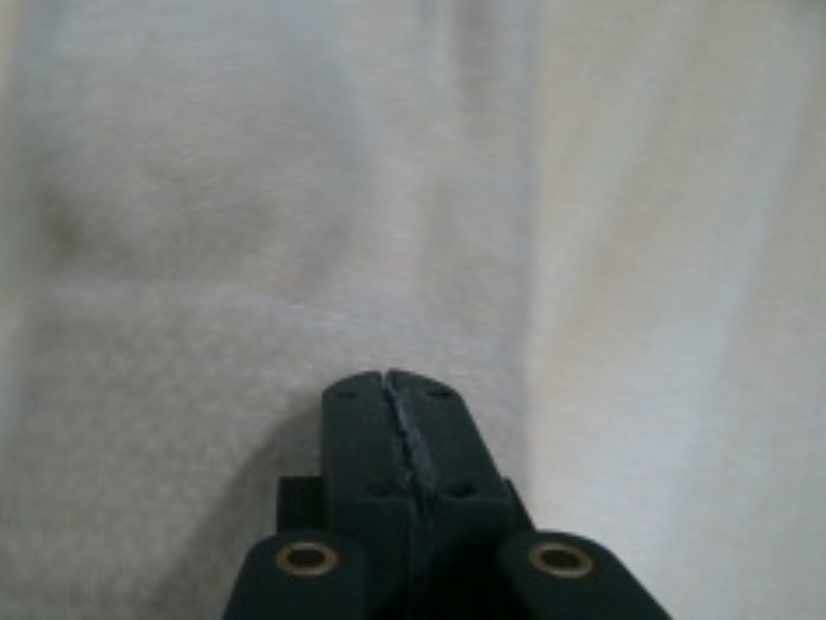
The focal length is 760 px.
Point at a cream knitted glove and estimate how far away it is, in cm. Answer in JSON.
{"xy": [278, 117], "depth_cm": 14.4}
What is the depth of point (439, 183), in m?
0.145
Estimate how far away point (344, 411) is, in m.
0.095
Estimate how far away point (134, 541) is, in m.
0.094
